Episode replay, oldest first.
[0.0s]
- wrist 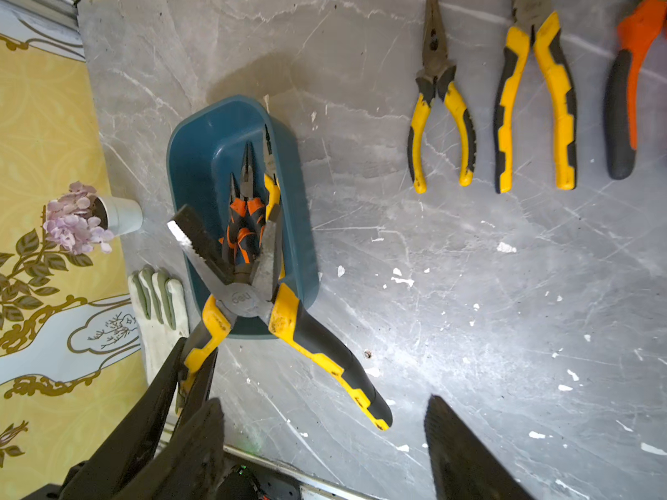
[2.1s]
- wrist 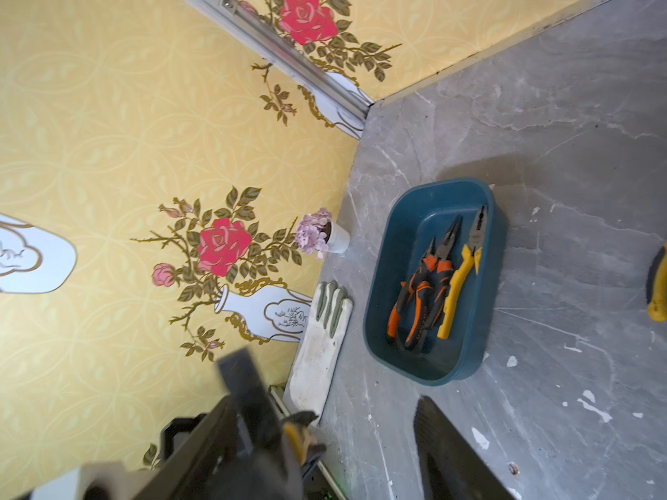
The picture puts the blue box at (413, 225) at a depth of 0.469 m.
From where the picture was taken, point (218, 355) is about 0.641 m away.
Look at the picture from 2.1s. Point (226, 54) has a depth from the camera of 0.583 m.
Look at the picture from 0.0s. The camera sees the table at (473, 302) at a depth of 0.284 m.
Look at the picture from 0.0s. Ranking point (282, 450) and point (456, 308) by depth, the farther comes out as point (282, 450).
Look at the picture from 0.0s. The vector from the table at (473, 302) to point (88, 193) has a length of 0.533 m.
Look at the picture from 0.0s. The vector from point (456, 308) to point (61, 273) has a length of 0.634 m.
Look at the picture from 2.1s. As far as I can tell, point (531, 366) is 0.311 m from the camera.
